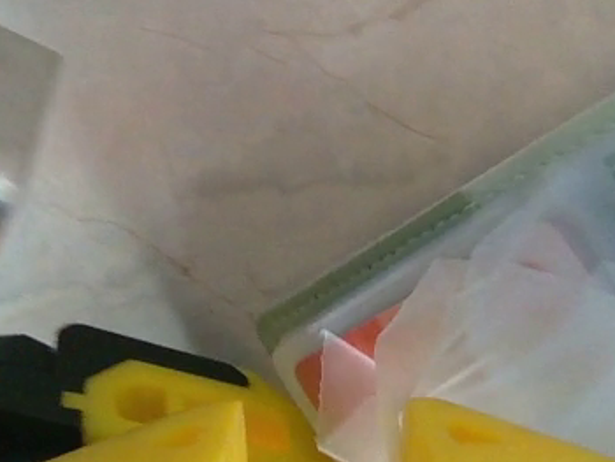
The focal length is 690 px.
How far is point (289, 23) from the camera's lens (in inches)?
5.02

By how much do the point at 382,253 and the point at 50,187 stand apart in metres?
0.10

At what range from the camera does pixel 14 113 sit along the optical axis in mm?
72

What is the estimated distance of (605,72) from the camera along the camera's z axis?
0.325 ft

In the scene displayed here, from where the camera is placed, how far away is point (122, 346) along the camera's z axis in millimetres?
135

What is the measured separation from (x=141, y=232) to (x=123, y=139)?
2.3 centimetres

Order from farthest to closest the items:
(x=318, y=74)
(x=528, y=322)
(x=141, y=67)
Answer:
1. (x=141, y=67)
2. (x=318, y=74)
3. (x=528, y=322)

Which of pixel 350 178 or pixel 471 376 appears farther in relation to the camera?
pixel 350 178

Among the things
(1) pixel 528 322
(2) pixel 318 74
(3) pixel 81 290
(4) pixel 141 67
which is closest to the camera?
(1) pixel 528 322

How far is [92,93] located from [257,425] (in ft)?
0.28

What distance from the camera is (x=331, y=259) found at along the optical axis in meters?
0.14

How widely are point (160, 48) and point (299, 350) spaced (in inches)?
2.80

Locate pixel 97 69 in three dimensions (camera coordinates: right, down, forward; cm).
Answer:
(-5.0, -3.8, 16.0)

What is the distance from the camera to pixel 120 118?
160 mm

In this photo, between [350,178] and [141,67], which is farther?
[141,67]

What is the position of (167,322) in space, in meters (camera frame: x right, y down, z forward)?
(-0.034, 0.022, 0.170)

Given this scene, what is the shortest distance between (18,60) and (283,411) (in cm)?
8.7

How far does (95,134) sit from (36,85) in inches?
3.56

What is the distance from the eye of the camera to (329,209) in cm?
13.4

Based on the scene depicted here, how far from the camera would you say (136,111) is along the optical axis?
0.16 meters

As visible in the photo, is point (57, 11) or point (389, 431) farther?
point (57, 11)

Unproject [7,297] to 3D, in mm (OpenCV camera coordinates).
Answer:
(-90, 20, 208)

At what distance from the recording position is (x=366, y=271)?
126mm
